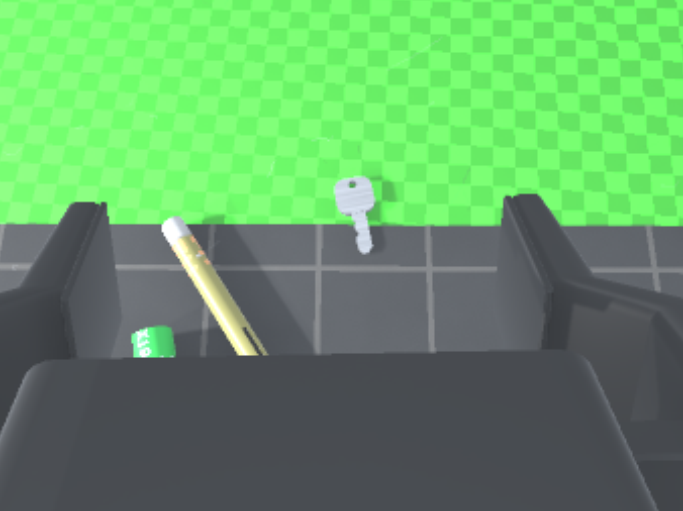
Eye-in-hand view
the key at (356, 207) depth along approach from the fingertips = 0.257 m
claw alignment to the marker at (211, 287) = 0.043 m left, 0.157 m down
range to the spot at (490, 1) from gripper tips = 0.372 m
